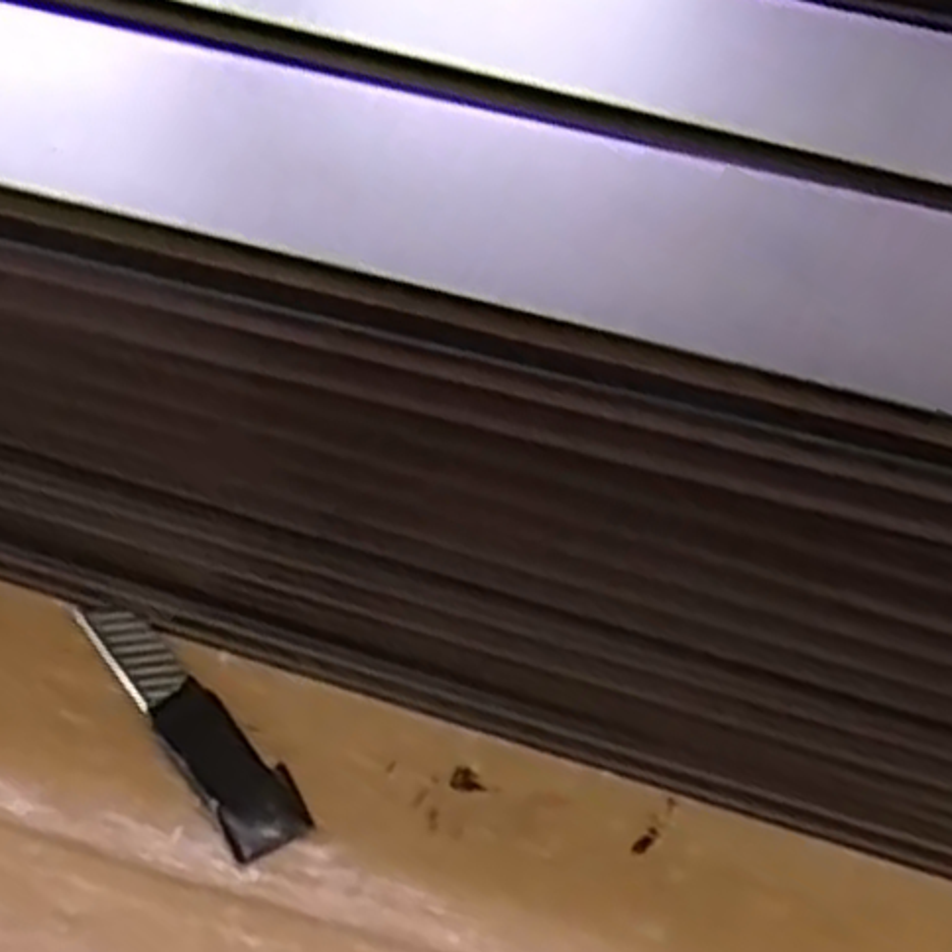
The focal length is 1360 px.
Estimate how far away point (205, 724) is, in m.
0.424
